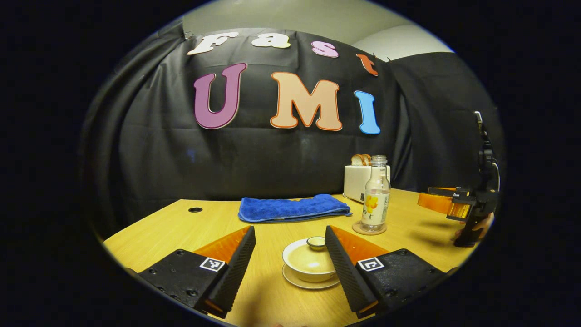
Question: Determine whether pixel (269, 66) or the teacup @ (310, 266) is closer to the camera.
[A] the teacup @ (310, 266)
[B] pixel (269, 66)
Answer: [A] the teacup @ (310, 266)

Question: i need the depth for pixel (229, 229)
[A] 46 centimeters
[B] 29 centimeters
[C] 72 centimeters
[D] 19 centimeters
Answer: [B] 29 centimeters

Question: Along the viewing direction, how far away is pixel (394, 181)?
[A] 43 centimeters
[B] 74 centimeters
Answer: [B] 74 centimeters

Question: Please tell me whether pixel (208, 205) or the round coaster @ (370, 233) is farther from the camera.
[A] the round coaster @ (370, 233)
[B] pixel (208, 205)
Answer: [B] pixel (208, 205)

